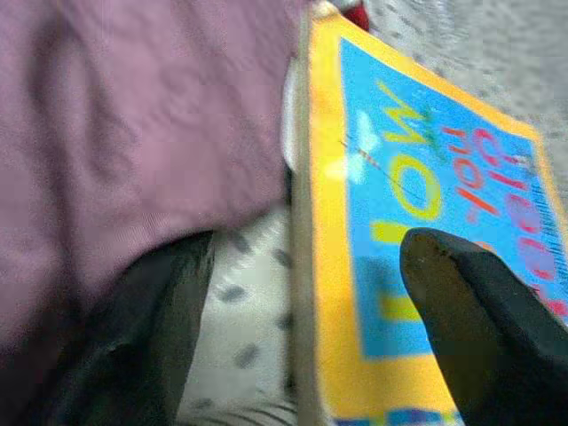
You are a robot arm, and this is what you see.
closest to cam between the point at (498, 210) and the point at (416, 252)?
point at (416, 252)

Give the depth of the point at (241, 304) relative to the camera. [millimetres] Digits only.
111

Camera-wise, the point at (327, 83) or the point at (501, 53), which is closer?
point at (327, 83)

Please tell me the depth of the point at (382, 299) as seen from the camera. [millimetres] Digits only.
118

